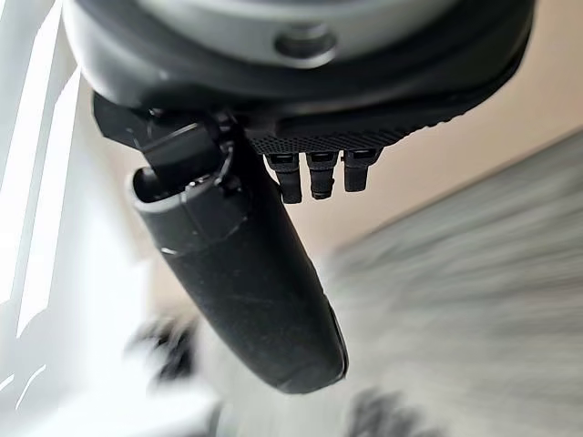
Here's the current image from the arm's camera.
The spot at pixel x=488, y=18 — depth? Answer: 4.6 centimeters
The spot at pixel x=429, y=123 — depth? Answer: 6.8 centimeters
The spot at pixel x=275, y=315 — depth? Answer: 6.7 centimeters
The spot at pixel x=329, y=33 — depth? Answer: 4.5 centimeters
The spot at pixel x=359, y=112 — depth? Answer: 5.9 centimeters
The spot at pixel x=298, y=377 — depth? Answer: 7.8 centimeters
